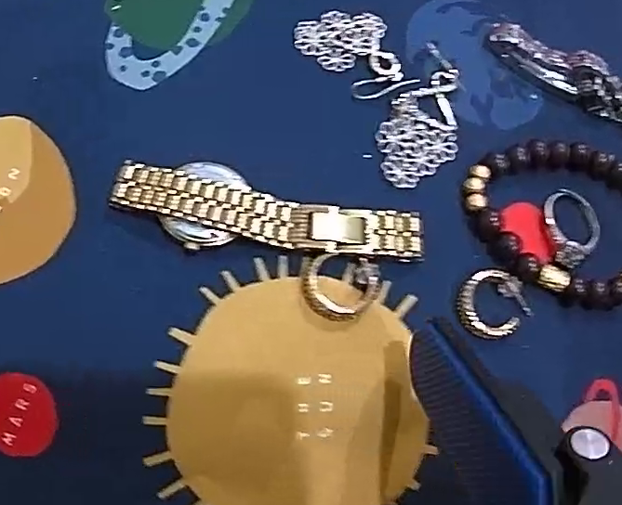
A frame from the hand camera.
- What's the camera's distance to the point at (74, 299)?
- ~4.9 inches.
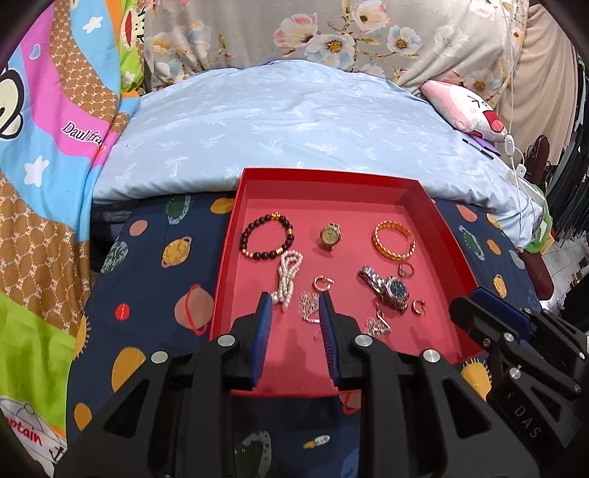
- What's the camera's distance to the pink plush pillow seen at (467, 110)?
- ~23.2 inches.
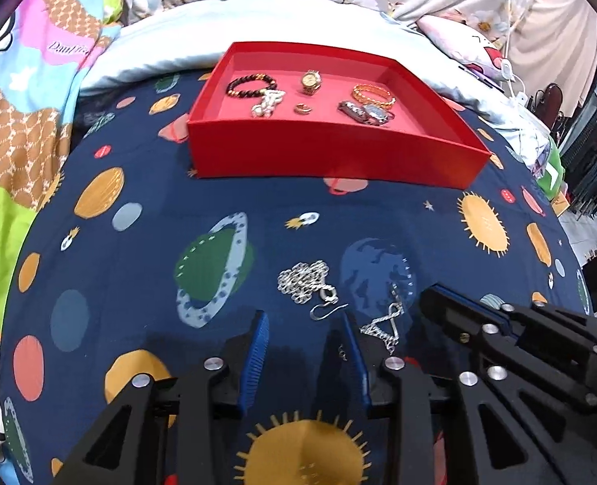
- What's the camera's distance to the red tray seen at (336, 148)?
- ~6.2 inches.
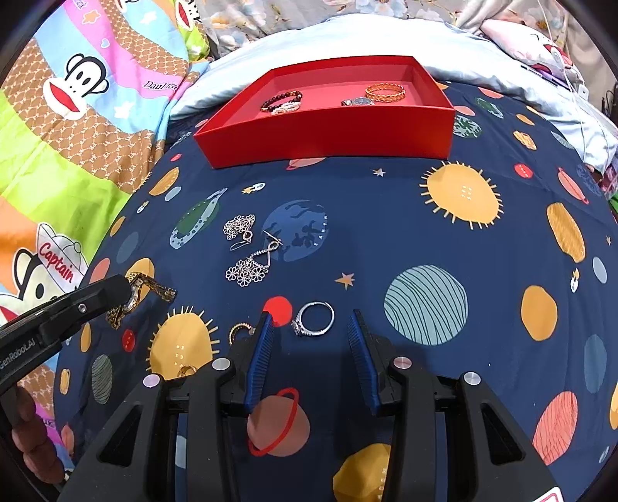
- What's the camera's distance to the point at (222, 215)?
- ~7.6 inches.
